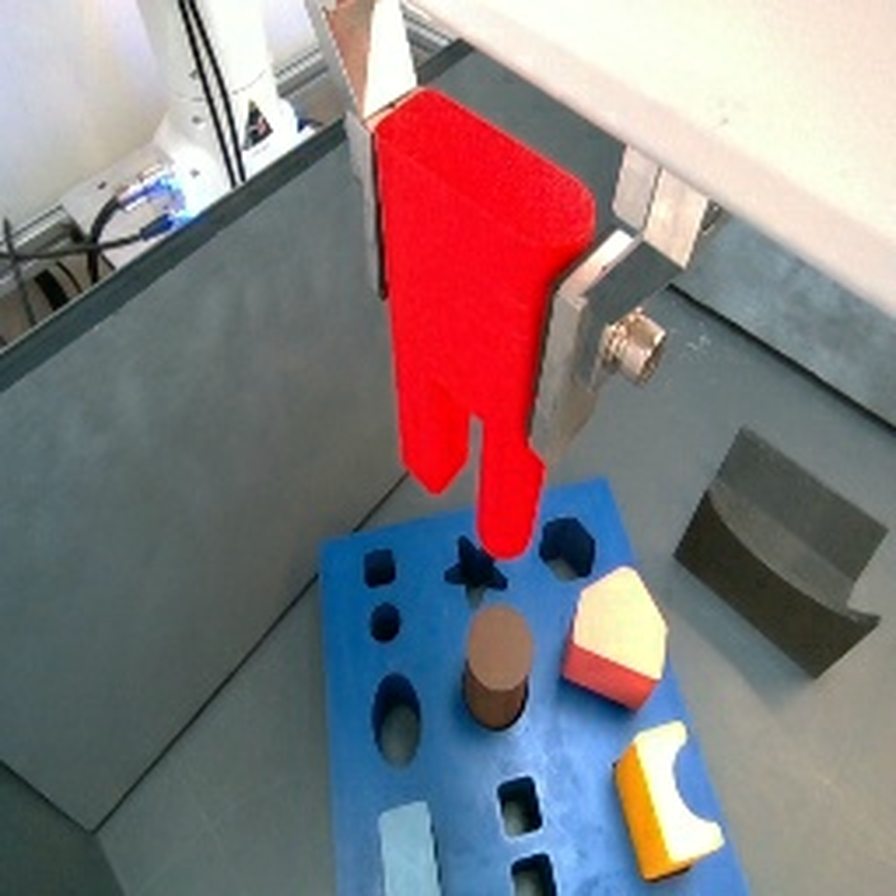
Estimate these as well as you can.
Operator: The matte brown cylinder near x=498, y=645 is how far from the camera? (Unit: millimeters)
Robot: about 322 mm
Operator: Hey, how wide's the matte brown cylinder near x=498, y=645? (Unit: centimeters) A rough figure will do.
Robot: about 4 cm
